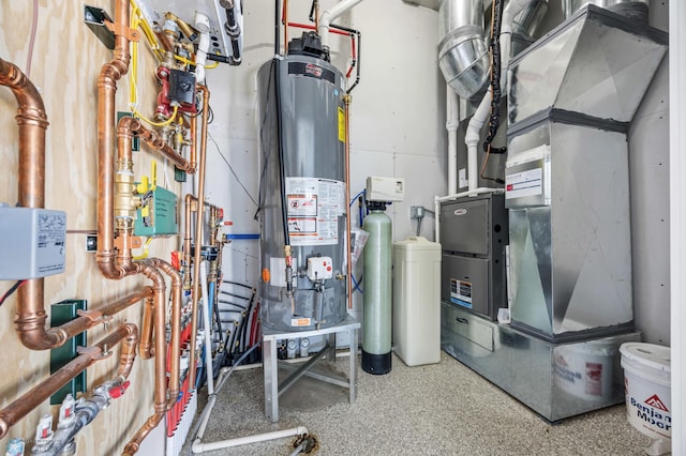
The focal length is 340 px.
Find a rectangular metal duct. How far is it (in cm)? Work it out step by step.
Location: (576, 172)
Edges: (560, 339), (588, 5)
Span in pixels = sqrt((588 - 560)^2 + (339 - 5)^2) = 335 px
Actual span: about 154.2 cm
Depth = focal length * actual span / span in pixels = 340 * 154.2 / 335 = 156.5 cm
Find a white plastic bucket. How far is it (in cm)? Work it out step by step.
Location: (647, 388)
Edges: (641, 343), (655, 438)
Span in pixels = sqrt((655 - 641)^2 + (438 - 343)^2) = 96 px
Actual span: about 39.9 cm
Depth = focal length * actual span / span in pixels = 340 * 39.9 / 96 = 141.3 cm
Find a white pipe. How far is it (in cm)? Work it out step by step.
Location: (206, 325)
Edges: (199, 208), (210, 394)
Span in pixels = sqrt((210 - 199)^2 + (394 - 208)^2) = 186 px
Actual span: about 85.7 cm
Depth = focal length * actual span / span in pixels = 340 * 85.7 / 186 = 156.7 cm
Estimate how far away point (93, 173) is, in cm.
91.9
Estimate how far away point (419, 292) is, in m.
1.978
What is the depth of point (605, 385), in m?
1.567
